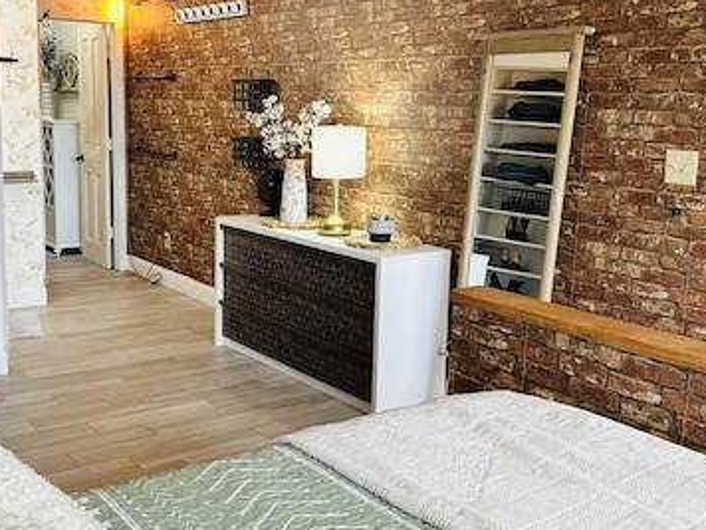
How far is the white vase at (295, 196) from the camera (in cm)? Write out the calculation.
Edge pixels: (294, 157), (293, 227)
True size ≈ 40.8 cm
Size in the image = √((294 - 293)² + (227 - 157)²) = 70 px
Focal length ≈ 890 px
Distance from the camera = focal length × true size / size in the image = 890 × 40.8 / 70 = 518.7 cm
